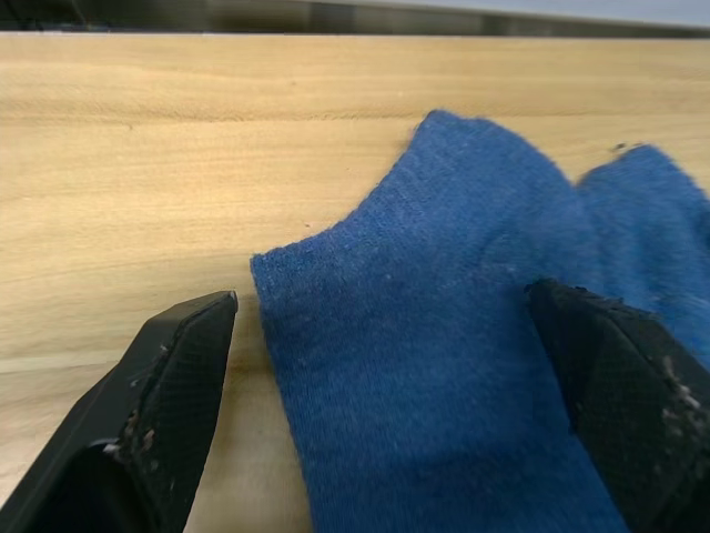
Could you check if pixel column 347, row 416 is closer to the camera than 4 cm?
Nope.
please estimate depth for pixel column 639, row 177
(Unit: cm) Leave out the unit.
13
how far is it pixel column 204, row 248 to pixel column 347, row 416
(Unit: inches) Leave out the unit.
2
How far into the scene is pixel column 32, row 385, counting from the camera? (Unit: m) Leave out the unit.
0.10
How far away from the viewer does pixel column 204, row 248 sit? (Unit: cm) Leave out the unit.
11
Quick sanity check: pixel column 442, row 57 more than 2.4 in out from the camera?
Yep.
